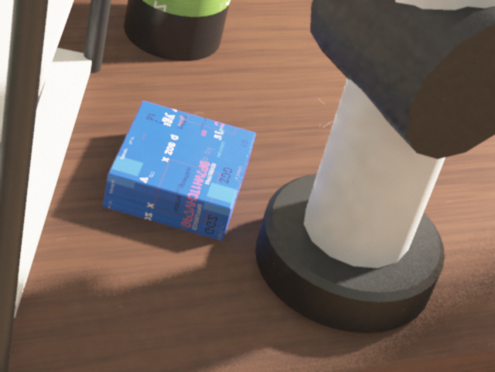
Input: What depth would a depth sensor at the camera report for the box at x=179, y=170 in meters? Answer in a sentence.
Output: The depth is 0.736m.
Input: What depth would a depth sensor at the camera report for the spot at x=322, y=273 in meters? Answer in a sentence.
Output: The depth is 0.681m.
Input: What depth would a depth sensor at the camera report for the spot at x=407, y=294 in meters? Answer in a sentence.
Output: The depth is 0.687m.
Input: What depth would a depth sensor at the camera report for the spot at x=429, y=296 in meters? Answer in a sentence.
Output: The depth is 0.714m.
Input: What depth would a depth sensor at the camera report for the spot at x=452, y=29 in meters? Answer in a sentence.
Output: The depth is 0.574m.
